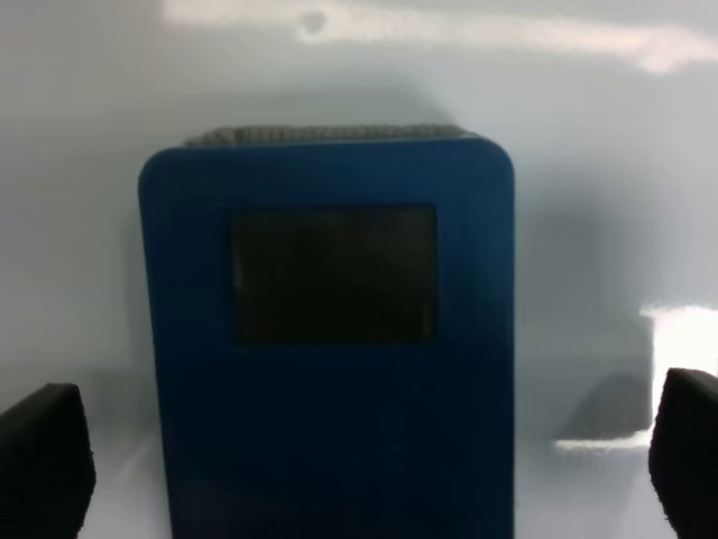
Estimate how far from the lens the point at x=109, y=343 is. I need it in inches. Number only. 5.5
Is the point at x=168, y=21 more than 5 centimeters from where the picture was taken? yes
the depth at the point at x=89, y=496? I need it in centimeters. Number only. 9.7
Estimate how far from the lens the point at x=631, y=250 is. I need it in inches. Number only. 5.3
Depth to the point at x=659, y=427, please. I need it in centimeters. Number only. 11.5
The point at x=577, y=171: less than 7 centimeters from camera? no
